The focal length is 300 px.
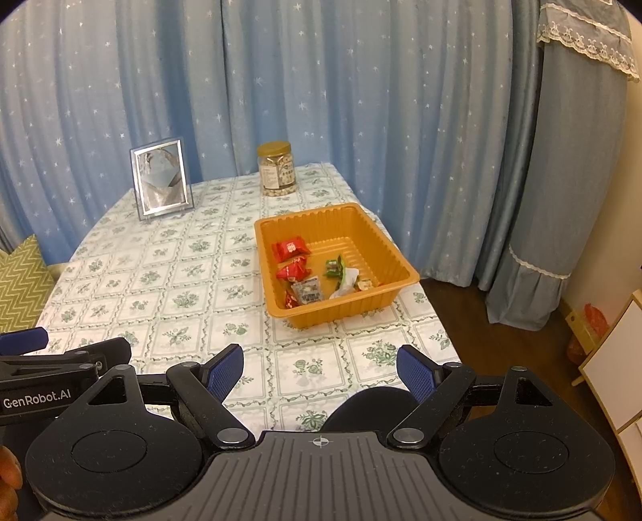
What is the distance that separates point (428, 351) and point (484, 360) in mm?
1066

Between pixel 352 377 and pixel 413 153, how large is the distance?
93.6 centimetres

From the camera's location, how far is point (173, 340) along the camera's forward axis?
1.426 feet

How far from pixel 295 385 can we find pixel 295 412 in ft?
0.128

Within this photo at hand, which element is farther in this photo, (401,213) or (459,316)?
(459,316)

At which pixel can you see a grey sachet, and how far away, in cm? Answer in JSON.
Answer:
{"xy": [307, 291], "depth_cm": 47.3}

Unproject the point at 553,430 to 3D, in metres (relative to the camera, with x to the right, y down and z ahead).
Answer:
(0.055, 0.036, 0.048)

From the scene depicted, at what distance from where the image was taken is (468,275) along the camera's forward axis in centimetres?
149.9

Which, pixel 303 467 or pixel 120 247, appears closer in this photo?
pixel 303 467

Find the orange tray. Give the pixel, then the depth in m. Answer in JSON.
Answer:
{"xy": [395, 257], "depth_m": 0.459}

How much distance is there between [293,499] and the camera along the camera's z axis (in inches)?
1.58

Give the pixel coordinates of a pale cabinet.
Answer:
[614, 361]

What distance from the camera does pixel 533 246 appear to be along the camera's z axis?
3.503ft

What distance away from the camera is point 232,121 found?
893mm

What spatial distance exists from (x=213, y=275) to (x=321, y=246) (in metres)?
0.222

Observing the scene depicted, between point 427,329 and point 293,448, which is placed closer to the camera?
point 293,448

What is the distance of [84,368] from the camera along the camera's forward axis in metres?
0.103

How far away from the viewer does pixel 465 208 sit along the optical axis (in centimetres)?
130.3

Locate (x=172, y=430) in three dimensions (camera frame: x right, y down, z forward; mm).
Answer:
(-33, 34, 55)

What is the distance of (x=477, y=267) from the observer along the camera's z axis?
5.002 feet
